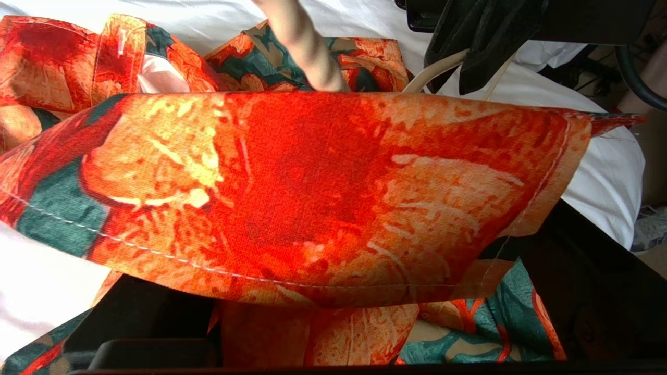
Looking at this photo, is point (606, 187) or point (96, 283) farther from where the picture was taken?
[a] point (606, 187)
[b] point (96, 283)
[a]
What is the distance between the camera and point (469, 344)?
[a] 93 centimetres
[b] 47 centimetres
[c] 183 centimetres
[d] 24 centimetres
[d]
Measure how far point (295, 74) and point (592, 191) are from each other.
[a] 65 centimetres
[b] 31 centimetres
[b]
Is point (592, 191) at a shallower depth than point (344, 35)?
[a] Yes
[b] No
[a]
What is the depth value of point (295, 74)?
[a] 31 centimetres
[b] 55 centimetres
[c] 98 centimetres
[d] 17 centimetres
[a]
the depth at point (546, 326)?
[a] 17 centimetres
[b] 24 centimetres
[b]
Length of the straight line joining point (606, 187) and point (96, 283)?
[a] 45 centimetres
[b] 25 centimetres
[a]
